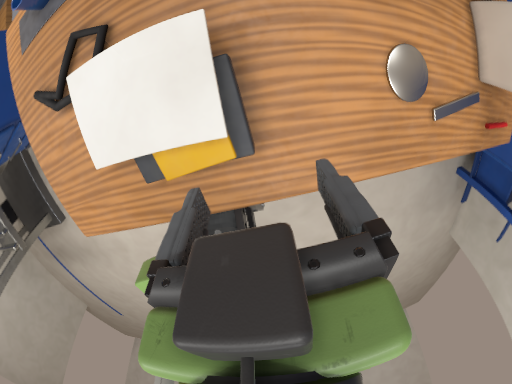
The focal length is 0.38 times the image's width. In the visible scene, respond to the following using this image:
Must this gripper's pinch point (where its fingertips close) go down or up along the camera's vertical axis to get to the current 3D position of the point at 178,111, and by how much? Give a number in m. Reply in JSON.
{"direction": "up", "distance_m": 0.115}

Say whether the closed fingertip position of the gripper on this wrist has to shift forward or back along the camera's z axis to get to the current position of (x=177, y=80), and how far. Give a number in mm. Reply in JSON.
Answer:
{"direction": "forward", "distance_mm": 71}

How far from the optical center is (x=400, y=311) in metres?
0.040

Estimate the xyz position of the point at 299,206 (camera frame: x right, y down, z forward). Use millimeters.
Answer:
(338, 113, 1489)

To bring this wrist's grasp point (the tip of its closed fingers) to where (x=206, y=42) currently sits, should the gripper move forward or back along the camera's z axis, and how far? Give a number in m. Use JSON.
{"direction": "forward", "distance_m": 0.045}

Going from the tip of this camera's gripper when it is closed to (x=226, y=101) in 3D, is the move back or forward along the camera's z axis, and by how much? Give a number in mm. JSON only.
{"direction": "forward", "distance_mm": 110}

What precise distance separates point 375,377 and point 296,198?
17.599ft

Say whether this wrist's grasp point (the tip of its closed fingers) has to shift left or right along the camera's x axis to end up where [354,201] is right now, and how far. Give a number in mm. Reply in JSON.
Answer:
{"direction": "right", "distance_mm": 51}

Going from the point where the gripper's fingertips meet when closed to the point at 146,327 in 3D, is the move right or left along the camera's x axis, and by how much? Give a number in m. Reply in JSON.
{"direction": "left", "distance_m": 0.045}

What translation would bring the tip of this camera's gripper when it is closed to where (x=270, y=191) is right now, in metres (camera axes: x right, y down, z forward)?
(0.028, 0.002, 0.254)

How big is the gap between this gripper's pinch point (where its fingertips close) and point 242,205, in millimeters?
277

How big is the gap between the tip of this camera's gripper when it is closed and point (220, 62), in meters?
0.205

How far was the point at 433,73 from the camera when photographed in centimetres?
25.0

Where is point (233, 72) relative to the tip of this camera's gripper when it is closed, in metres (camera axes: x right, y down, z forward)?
(-0.037, -0.177, 0.098)

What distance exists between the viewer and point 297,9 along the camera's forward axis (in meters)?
0.217

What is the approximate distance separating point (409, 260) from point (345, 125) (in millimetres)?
3004

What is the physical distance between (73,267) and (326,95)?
13.395 ft

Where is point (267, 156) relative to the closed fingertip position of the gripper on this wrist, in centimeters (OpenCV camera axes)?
(1.9, -6.4, 21.0)

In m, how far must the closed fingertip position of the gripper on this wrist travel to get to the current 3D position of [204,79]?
0.184

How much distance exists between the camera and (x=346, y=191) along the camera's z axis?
0.105 meters
